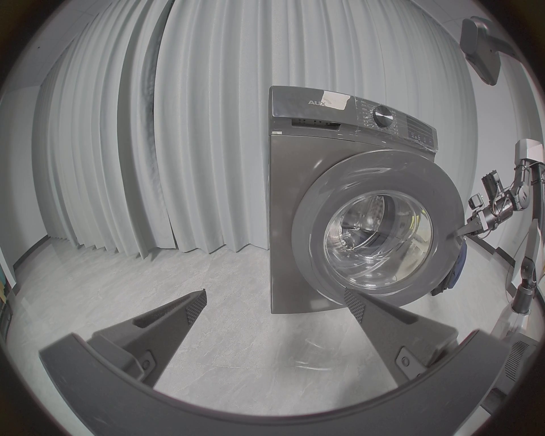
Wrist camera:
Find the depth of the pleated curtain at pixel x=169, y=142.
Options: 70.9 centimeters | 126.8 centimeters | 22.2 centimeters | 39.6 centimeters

70.9 centimeters

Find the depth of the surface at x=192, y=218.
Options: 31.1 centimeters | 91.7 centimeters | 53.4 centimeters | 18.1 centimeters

91.7 centimeters

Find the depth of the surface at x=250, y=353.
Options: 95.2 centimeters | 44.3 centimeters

44.3 centimeters

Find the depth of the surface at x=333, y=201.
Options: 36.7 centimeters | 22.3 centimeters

36.7 centimeters

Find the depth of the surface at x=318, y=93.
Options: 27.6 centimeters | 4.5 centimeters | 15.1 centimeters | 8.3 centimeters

27.6 centimeters

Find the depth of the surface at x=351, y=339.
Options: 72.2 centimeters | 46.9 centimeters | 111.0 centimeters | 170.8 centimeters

46.9 centimeters

